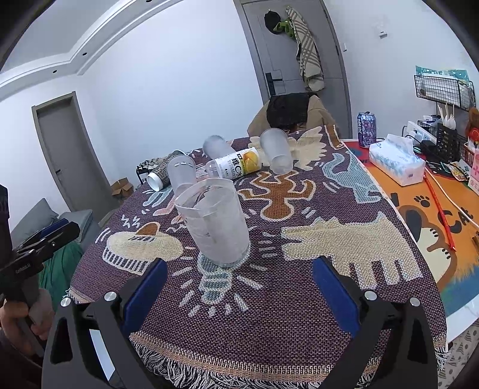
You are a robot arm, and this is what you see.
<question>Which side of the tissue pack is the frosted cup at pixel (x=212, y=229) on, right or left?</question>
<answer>Left.</answer>
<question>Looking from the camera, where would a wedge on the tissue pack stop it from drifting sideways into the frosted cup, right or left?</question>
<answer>Left.</answer>
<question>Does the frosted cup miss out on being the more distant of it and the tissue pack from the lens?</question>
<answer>Yes.</answer>
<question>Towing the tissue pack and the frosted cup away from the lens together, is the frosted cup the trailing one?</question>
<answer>Yes.</answer>
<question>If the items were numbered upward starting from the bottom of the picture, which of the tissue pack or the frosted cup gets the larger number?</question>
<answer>The tissue pack.</answer>
